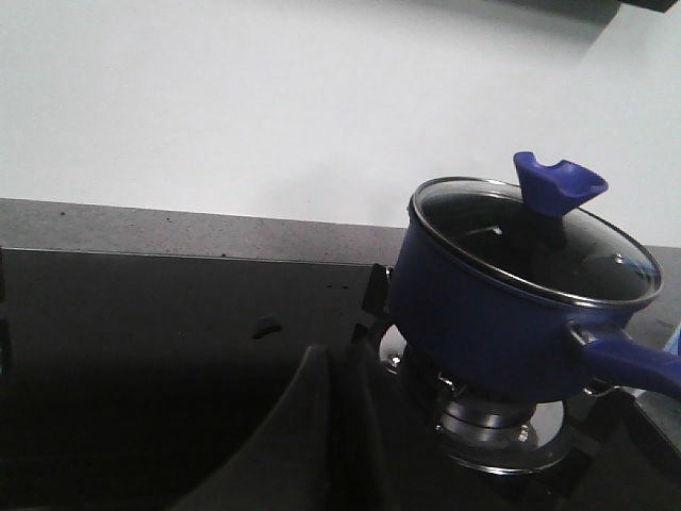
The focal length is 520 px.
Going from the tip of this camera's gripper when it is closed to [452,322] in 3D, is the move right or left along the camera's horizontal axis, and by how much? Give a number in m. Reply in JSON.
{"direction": "right", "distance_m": 0.070}

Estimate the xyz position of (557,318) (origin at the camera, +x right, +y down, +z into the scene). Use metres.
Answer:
(0.120, 0.047, 0.293)

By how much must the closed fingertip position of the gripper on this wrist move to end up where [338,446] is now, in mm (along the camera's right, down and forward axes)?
(0, 18, 10)

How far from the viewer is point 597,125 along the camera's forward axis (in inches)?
25.89

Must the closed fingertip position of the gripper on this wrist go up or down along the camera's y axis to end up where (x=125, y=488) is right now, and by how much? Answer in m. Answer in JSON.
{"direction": "down", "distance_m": 0.110}

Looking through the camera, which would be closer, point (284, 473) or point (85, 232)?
point (284, 473)

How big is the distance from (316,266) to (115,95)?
0.828 feet

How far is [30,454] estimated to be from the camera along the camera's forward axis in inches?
12.00

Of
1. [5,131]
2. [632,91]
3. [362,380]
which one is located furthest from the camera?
[632,91]

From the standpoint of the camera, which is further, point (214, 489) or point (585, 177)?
point (585, 177)

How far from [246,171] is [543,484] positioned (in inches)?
15.81

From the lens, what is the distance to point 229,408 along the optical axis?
36.2 centimetres

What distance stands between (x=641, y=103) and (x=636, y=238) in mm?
217

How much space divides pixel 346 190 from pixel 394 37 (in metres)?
0.174

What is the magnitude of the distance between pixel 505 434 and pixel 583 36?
453 mm

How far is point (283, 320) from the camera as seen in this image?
45.6 cm

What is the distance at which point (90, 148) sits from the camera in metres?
0.521

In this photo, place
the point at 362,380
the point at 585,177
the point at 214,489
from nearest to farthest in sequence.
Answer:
the point at 214,489 < the point at 362,380 < the point at 585,177

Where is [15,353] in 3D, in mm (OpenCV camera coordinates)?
(-225, 83, 366)

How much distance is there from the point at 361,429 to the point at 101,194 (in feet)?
1.753

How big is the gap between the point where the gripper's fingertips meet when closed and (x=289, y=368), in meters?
0.302

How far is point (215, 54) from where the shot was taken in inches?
19.82

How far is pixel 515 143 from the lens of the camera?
641mm

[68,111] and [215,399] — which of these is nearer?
[215,399]

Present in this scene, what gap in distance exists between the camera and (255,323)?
1.463 feet

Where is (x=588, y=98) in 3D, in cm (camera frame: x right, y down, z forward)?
(29.7, -16.3, 63.5)

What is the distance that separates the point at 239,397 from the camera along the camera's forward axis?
0.373 m
